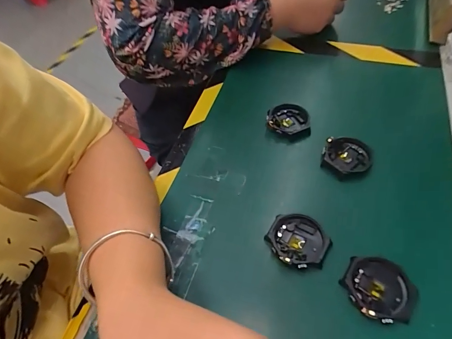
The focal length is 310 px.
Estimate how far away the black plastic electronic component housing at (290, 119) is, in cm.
37.3
